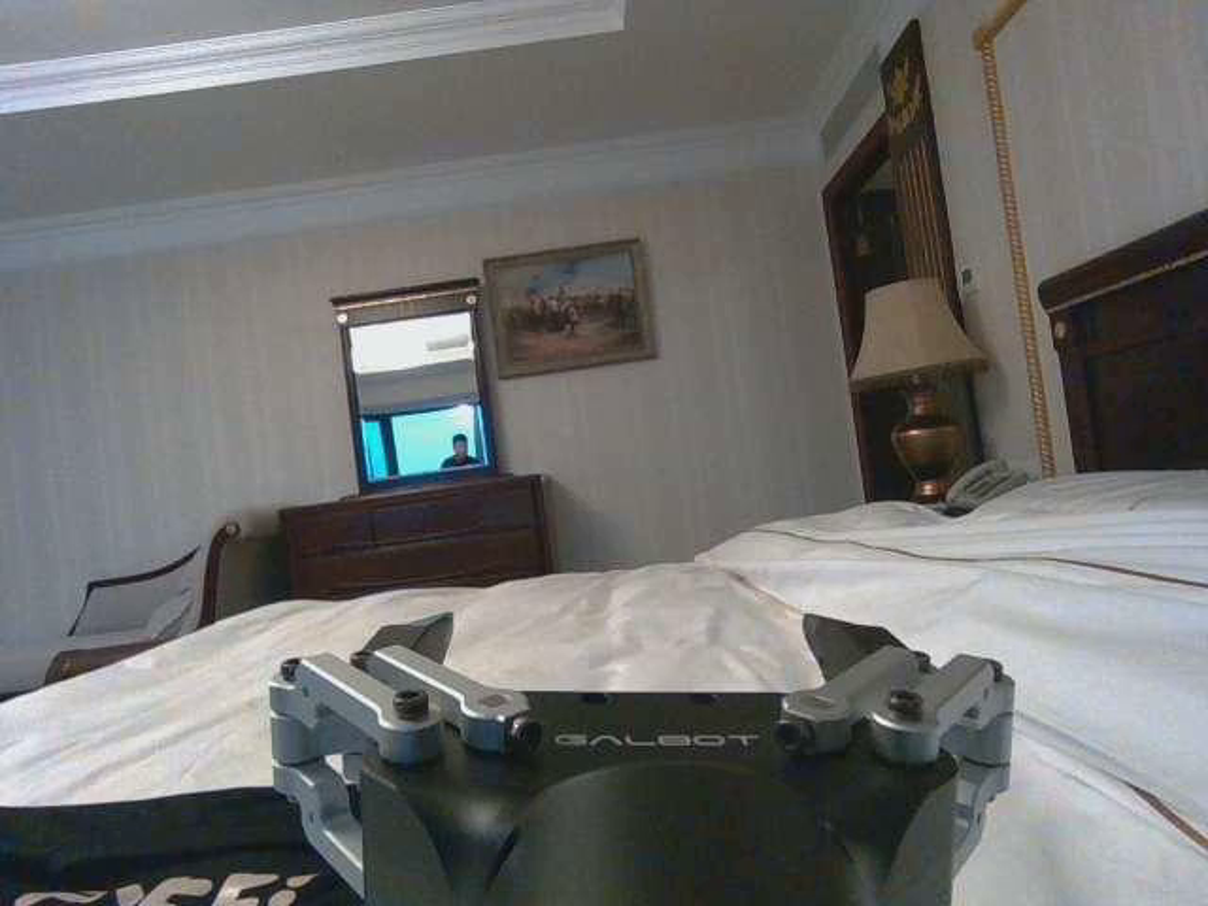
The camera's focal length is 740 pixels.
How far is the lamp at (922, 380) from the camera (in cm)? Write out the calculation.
Actual size ≈ 57.1 cm
Edges: (874, 292), (959, 447)
Size in the image = √((959 − 874)² + (447 − 292)²) = 177 px
Depth = focal length × actual size / size in the image = 740 × 57.1 / 177 = 238.7 cm
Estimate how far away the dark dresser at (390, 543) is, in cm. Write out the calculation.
Actual size ≈ 112.2 cm
Edges: (289, 556), (545, 524)
Size in the image = √((545 − 289)² + (556 − 524)²) = 258 px
Depth = focal length × actual size / size in the image = 740 × 112.2 / 258 = 321.8 cm
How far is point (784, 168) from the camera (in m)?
3.720
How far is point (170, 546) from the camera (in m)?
3.654
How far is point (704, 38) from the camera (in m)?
2.905
